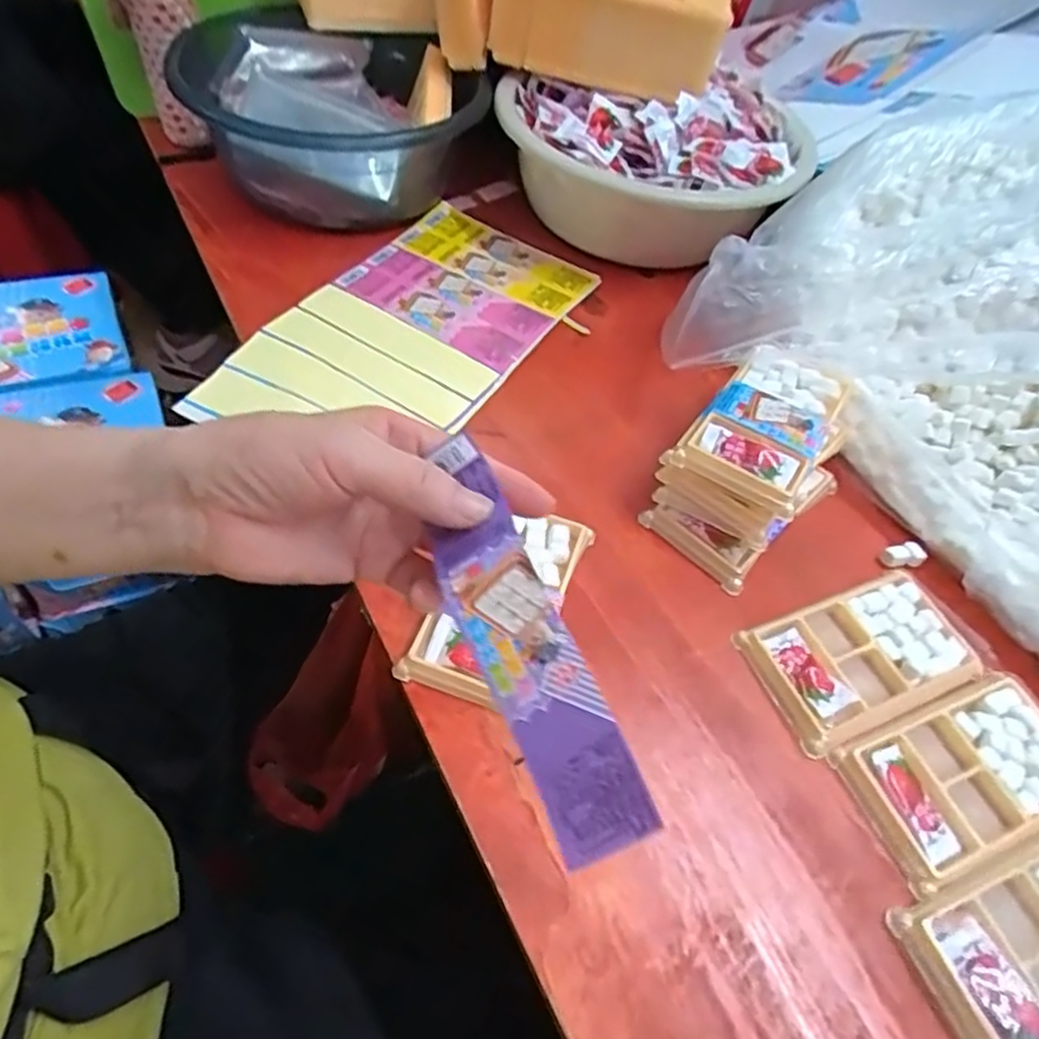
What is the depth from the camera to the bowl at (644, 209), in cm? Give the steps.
Edge pixels: (496, 116), (816, 154)
Actual size across the view ≈ 29.5 cm
Size in pixels = √((816 − 496)² + (154 − 116)²) = 322 px
Focal length ≈ 690 px
Depth = focal length × actual size / size in pixels = 690 × 29.5 / 322 = 63.2 cm
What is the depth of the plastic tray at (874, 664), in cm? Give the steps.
Edge pixels: (772, 701), (945, 612)
Actual size across the view ≈ 11.6 cm
Size in pixels = √((945 − 772)² + (701 − 612)²) = 195 px
Depth = focal length × actual size / size in pixels = 690 × 11.6 / 195 = 41.0 cm
